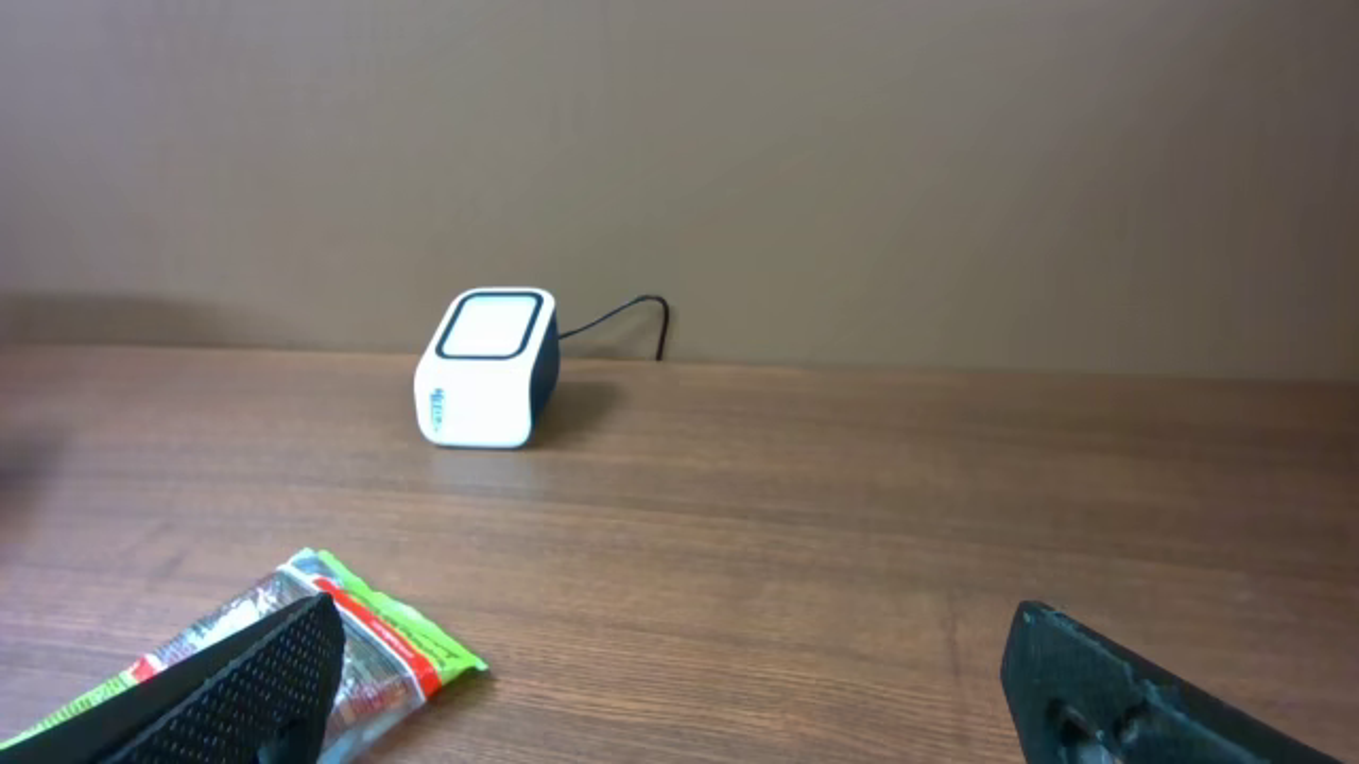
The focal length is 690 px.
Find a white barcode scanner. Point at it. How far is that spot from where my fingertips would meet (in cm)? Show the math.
Where the fingertips would meet: at (671, 632), depth ≈ 9.5 cm
White barcode scanner: at (489, 368), depth ≈ 49.7 cm
Ahead = object depth - fingertip depth = 49.7 - 9.5 = 40.2 cm
Right of the fingertips ≈ -13.2 cm
Down from the fingertips ≈ -4.3 cm
Total distance = √(ahead² + right² + down²) = √(40.2² + (-13.2)² + (-4.3)²) = 42.5 cm
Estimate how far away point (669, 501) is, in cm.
44.3
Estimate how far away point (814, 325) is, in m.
0.610
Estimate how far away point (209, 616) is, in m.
0.337
